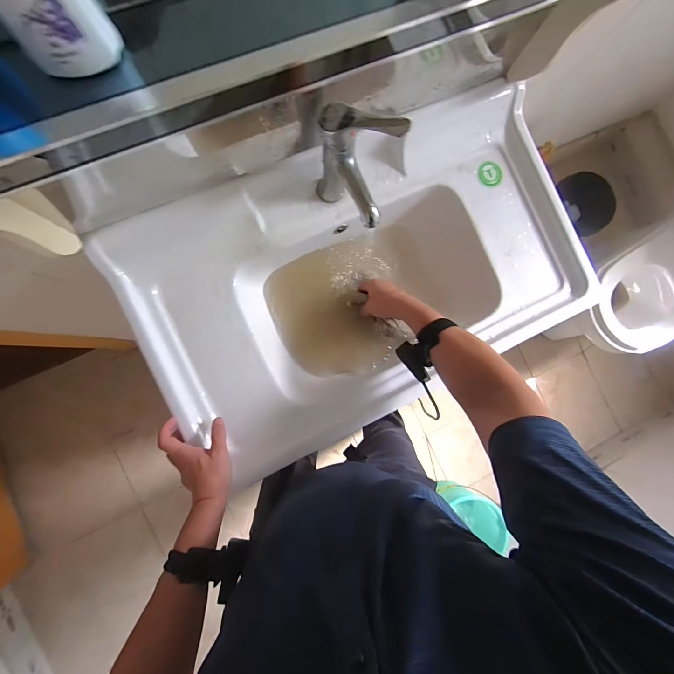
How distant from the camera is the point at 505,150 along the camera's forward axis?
62.0cm

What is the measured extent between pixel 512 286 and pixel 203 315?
1.940ft

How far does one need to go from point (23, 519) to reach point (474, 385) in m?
1.676

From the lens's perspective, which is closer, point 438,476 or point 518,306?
point 518,306

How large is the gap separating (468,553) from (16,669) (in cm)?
171.9

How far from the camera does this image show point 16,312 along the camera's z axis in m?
0.658

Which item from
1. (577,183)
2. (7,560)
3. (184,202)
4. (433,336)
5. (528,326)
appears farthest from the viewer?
(577,183)

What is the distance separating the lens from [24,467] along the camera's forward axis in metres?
1.186

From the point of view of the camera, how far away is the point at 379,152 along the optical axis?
23.73 inches

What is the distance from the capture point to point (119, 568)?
1217 millimetres

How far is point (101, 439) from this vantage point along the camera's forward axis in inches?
51.56

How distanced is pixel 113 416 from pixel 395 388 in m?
1.338

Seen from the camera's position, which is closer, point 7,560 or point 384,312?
point 384,312

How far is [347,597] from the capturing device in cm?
24.2

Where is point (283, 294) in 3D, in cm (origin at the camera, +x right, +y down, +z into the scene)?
(-11.1, -8.8, 65.2)

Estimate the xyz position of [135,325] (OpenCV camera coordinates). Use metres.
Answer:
(-0.328, -0.019, 0.508)

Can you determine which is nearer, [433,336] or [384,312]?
[433,336]

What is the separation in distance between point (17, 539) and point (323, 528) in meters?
1.508

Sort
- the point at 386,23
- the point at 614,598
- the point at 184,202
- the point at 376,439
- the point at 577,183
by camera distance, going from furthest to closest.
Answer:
the point at 577,183 → the point at 376,439 → the point at 184,202 → the point at 386,23 → the point at 614,598

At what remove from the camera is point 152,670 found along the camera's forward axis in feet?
1.136

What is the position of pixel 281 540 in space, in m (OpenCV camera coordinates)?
(-0.058, 0.214, 0.328)

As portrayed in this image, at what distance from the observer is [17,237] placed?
34.1cm

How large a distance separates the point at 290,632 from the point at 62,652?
155.9cm
